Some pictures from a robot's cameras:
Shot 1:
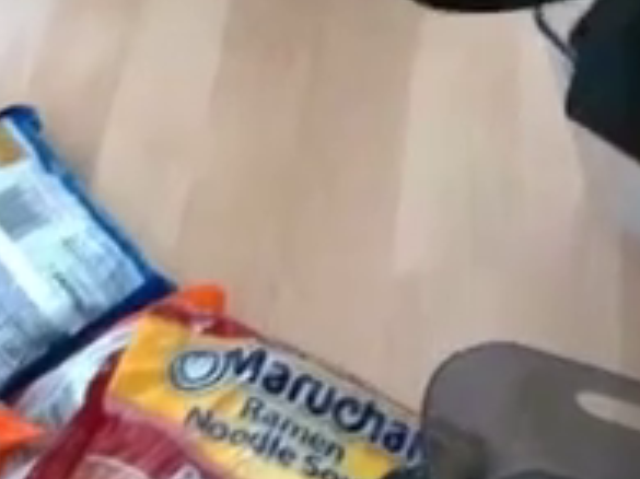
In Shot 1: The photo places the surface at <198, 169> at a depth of 496 mm.
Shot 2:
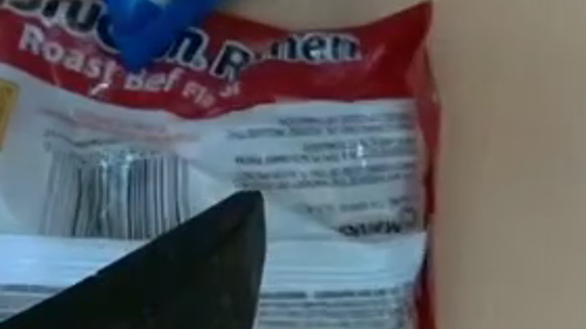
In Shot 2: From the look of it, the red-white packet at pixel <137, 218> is 157 mm from the camera.
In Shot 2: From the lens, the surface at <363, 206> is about 156 mm away.
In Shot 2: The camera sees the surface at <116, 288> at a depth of 76 mm.
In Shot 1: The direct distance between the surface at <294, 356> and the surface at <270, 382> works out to 13 mm.
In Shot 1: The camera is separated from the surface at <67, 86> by 542 mm.
